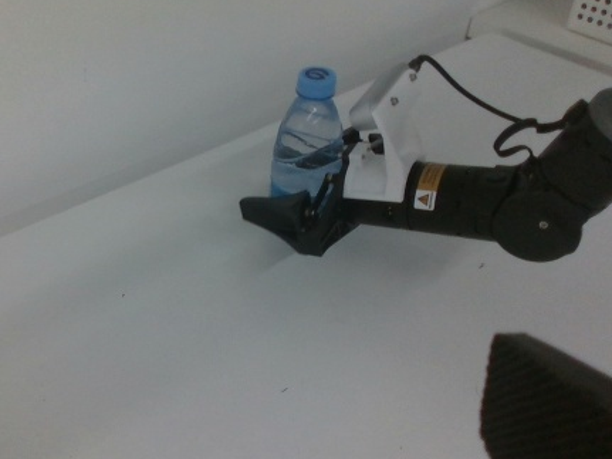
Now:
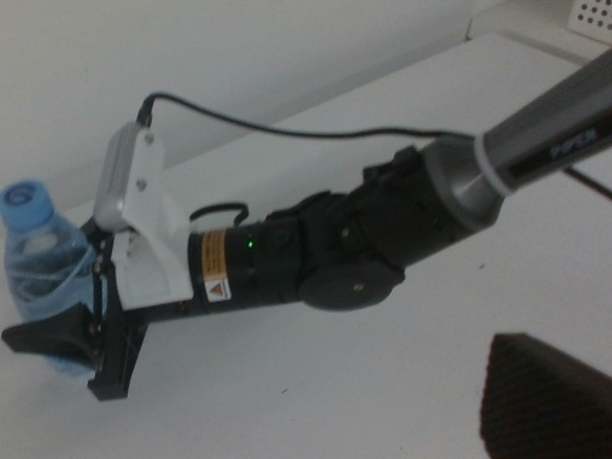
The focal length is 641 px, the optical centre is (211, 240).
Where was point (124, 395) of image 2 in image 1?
moved
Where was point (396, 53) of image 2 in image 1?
[396, 52]
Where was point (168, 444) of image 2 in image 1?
[170, 443]
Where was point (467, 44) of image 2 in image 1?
[468, 43]
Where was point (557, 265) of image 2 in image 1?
[558, 263]
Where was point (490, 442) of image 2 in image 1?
on the gripper
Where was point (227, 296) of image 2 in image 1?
moved
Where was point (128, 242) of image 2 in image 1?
moved
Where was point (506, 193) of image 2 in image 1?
moved
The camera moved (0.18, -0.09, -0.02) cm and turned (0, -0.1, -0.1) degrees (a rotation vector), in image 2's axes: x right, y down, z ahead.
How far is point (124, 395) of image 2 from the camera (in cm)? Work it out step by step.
Same point in image 1: it moved, so can't triangulate
Depth by eye ≈ 43.3 cm
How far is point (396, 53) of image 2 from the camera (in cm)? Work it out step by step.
Same point in image 1: (396, 52)
Lens distortion: small
With the camera's turn undone = (396, 52) rotated by (0, 0.1, 0.1) degrees = (398, 52)
Shift in x = 398 - 396 = 2 px, too small to triangulate
Depth by eye ≈ 89.7 cm
